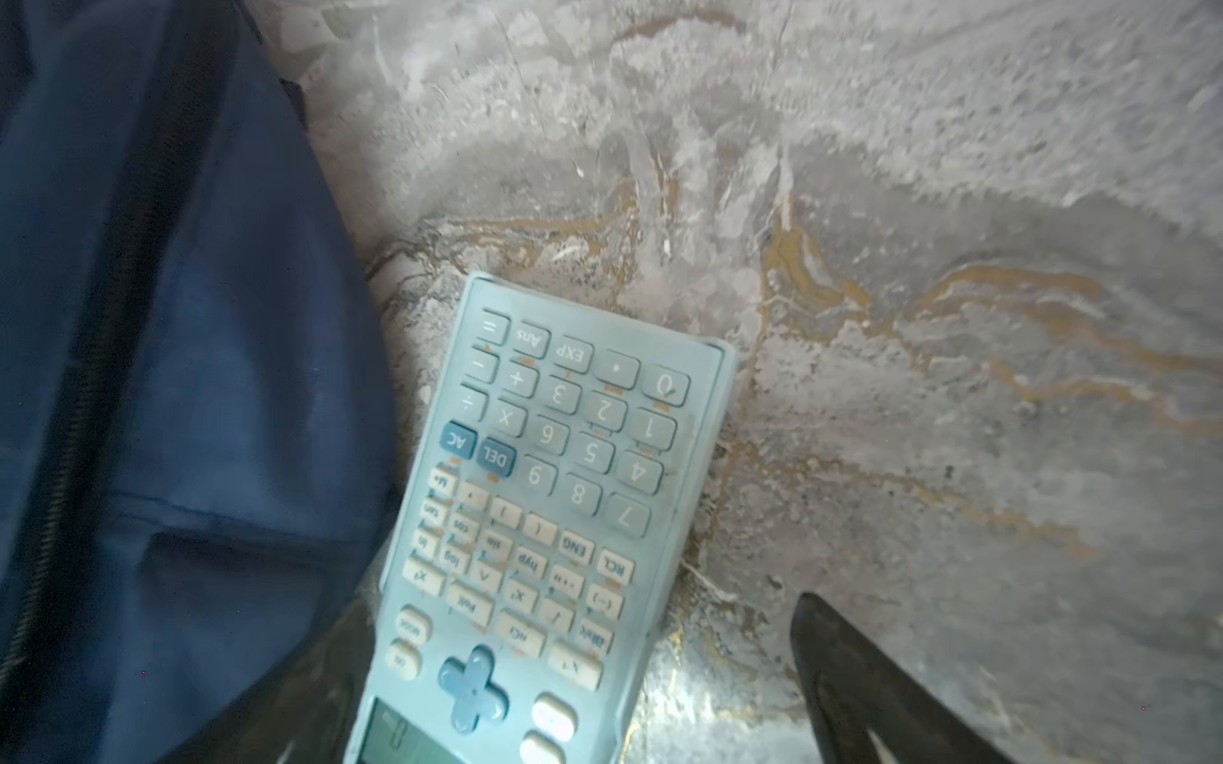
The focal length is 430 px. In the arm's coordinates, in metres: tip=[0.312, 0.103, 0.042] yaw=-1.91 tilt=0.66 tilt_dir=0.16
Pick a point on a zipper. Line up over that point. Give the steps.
Zipper: pixel (83, 438)
Where the gripper would land: (596, 595)
Error right in the picture ≈ -0.114 m
Error up in the picture ≈ 0.036 m
Picture right, in the arm's axes = (cos(yaw), sin(yaw)) = (cos(-1.91), sin(-1.91)) = (-0.333, -0.943)
Picture up, in the arm's axes = (-sin(yaw), cos(yaw)) = (0.943, -0.333)
Move = error right × picture right + error up × picture up = -0.114 × (-0.333, -0.943) + 0.036 × (0.943, -0.333) = (0.072, 0.096) m
Goal = tip + move = (0.312, 0.103) + (0.072, 0.096) = (0.384, 0.199) m
Distance to move = √(0.072² + 0.096²) = 0.120 m
Already lined up (within 0.02 m)? 0.120 ≥ 0.02, so no
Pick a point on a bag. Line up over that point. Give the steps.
Bag: pixel (197, 404)
Where the gripper would land: (596, 595)
Error right in the picture ≈ -0.097 m
Error up in the picture ≈ 0.044 m
Picture right, in the arm's axes = (cos(yaw), sin(yaw)) = (cos(-1.91), sin(-1.91)) = (-0.333, -0.943)
Picture up, in the arm's axes = (-sin(yaw), cos(yaw)) = (0.943, -0.333)
Move = error right × picture right + error up × picture up = -0.097 × (-0.333, -0.943) + 0.044 × (0.943, -0.333) = (0.074, 0.077) m
Goal = tip + move = (0.312, 0.103) + (0.074, 0.077) = (0.386, 0.180) m
Distance to move = √(0.074² + 0.077²) = 0.107 m
Already lined up (within 0.02 m)? 0.107 ≥ 0.02, so no
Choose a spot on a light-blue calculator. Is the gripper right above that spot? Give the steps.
Light-blue calculator: pixel (575, 417)
Where the gripper would land: (596, 595)
Error right in the picture ≈ -0.005 m
Error up in the picture ≈ 0.041 m
Picture right, in the arm's axes = (cos(yaw), sin(yaw)) = (cos(-1.91), sin(-1.91)) = (-0.333, -0.943)
Picture up, in the arm's axes = (-sin(yaw), cos(yaw)) = (0.943, -0.333)
Move = error right × picture right + error up × picture up = -0.005 × (-0.333, -0.943) + 0.041 × (0.943, -0.333) = (0.040, -0.009) m
Goal = tip + move = (0.312, 0.103) + (0.040, -0.009) = (0.352, 0.094) m
Distance to move = √(0.040² + (-0.009)²) = 0.041 m
Lined up (within 0.02 m)? 0.041 ≥ 0.02, so no
